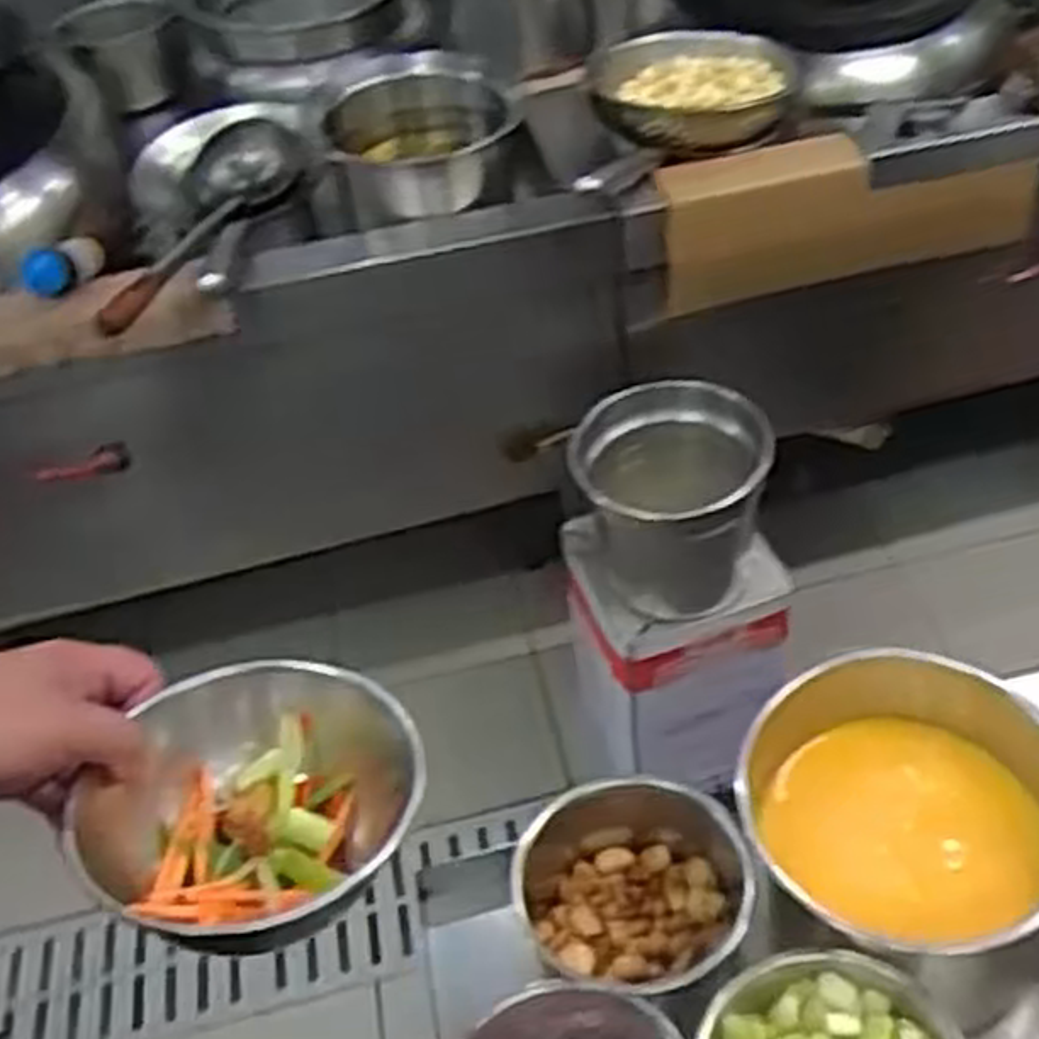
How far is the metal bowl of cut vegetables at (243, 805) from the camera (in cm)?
58.9
